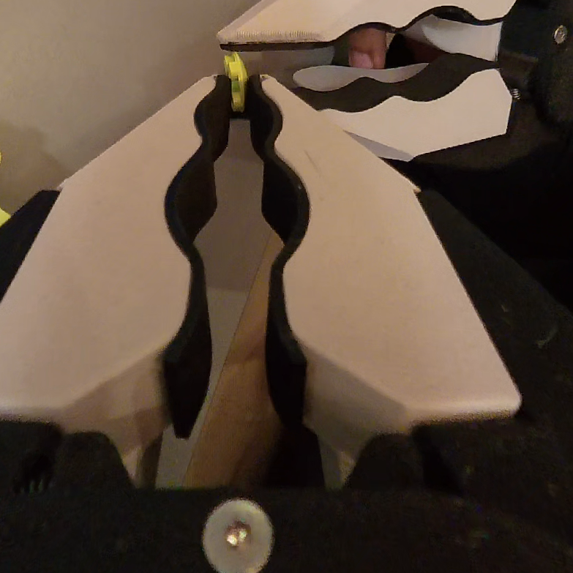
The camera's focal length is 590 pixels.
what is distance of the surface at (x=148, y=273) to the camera roughly 8.1 centimetres
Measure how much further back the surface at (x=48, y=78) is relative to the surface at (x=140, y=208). roughly 8.6 centimetres
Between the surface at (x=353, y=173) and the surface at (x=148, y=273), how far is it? roughly 3.9 centimetres
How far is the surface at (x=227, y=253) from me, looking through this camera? roughly 21.9 centimetres
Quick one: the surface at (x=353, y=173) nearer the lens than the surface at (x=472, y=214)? yes
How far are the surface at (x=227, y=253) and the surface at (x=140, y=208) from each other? roughly 12.9 centimetres
